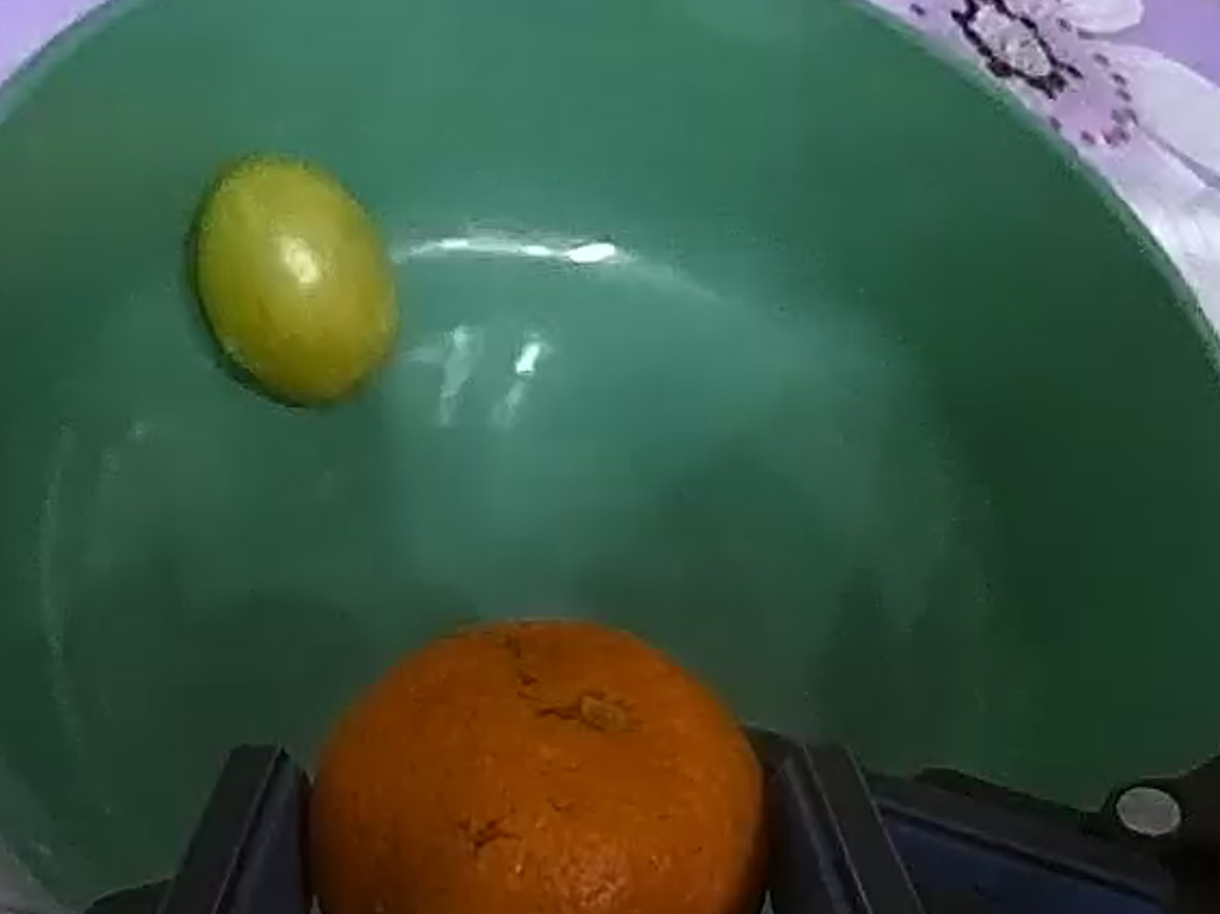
In terms of distance to the camera, between the green plastic bowl and the round orange fruit at [539, 835] the larger belongs to the green plastic bowl.
A grasp on the small yellow-green fruit at [298, 281] requires a jaw opening of about 3 cm.
The camera depth at the small yellow-green fruit at [298, 281] is 22 cm.
